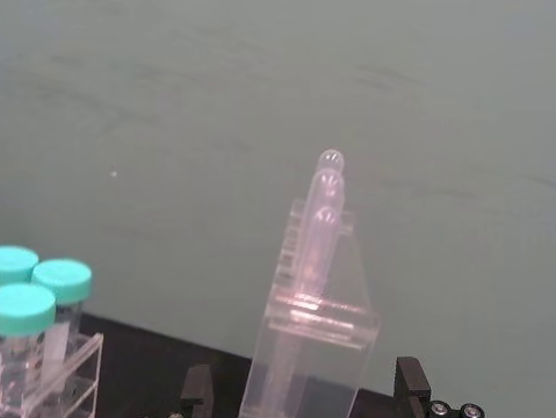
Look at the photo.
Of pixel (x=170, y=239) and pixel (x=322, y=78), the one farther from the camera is pixel (x=170, y=239).
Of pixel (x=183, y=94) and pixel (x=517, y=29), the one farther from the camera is pixel (x=183, y=94).
